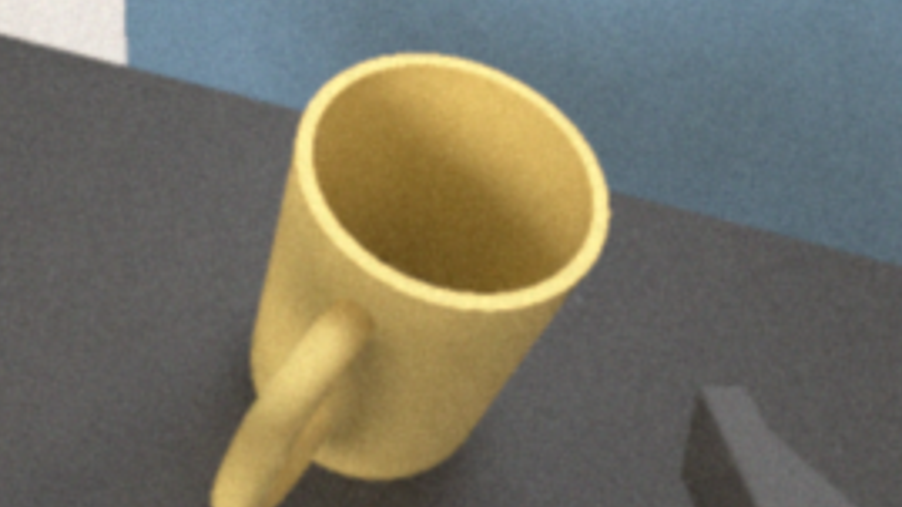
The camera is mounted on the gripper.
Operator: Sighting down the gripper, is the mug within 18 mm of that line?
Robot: No.
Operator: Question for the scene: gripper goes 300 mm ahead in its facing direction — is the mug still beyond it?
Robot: No.
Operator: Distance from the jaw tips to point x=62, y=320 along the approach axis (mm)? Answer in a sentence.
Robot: Along the gripper's pointing direction, point x=62, y=320 lies ahead of the fingertips by 98 mm.
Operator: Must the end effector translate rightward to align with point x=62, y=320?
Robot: No.
